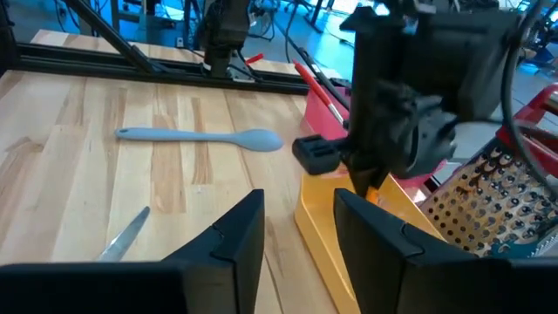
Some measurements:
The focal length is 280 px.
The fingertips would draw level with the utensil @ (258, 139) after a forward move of 392 millimetres.
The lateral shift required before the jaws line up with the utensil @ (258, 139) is 44 millimetres left.
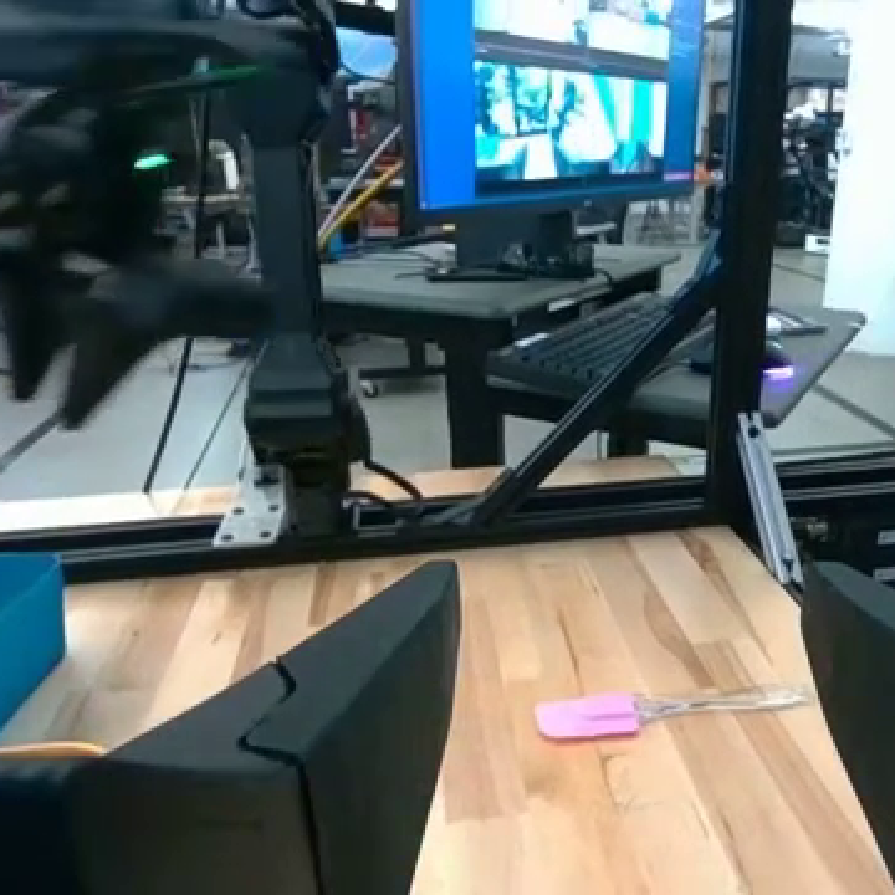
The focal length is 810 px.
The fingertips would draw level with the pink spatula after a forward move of 305 millimetres.
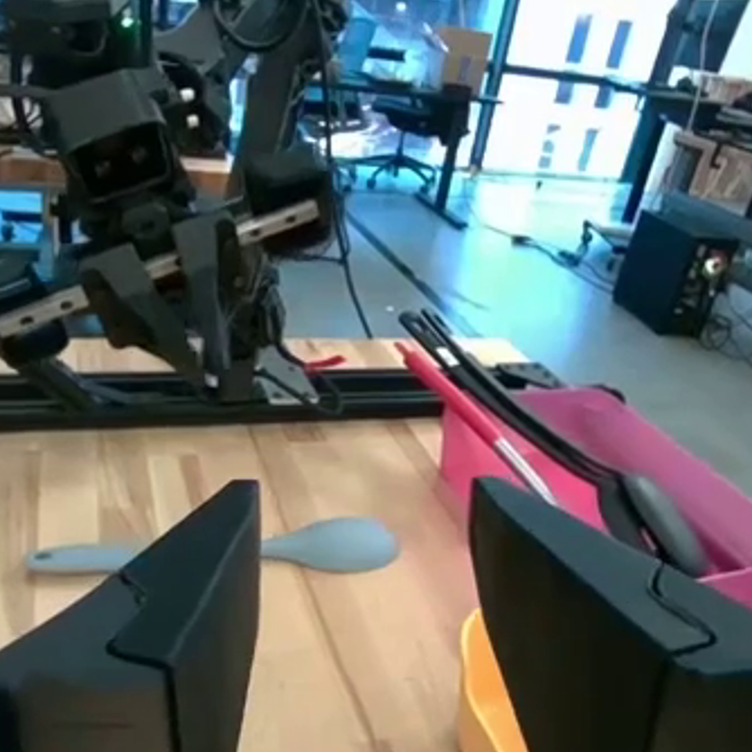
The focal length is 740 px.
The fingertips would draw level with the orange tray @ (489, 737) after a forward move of 194 millimetres.
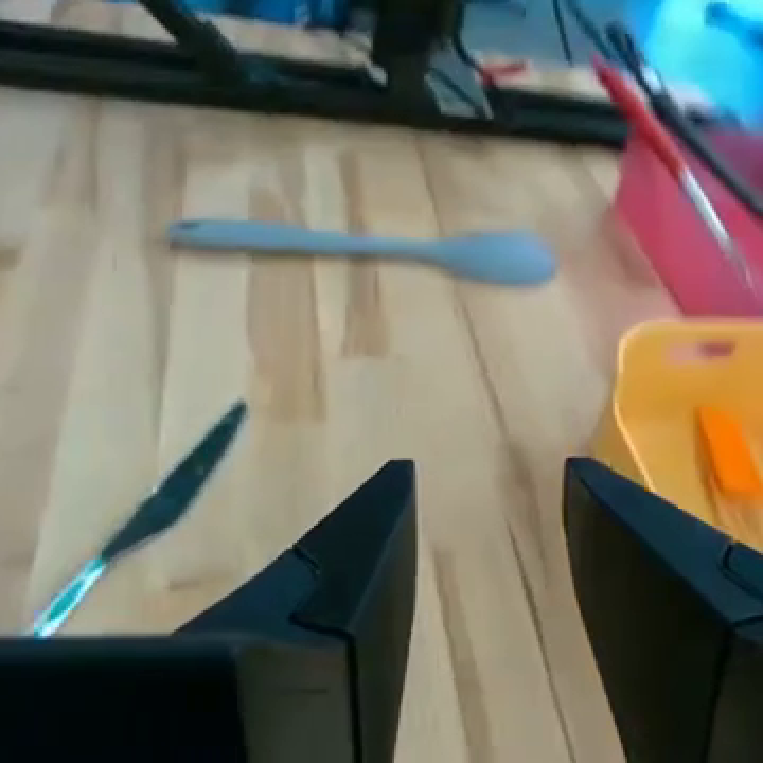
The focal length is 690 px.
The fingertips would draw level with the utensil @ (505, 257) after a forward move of 411 millimetres.
